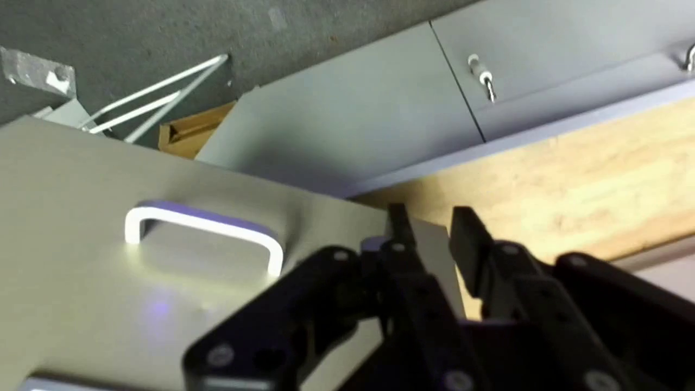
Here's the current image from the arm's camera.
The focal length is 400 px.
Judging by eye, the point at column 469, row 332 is 9.2cm from the camera.
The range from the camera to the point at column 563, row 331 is 8.4cm.
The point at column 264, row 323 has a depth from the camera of 9.1cm.
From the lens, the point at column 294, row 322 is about 9.3cm away.
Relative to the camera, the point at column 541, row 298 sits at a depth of 9.5cm.
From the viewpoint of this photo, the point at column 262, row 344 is 8.5cm away.
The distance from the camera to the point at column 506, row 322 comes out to 9.7cm.
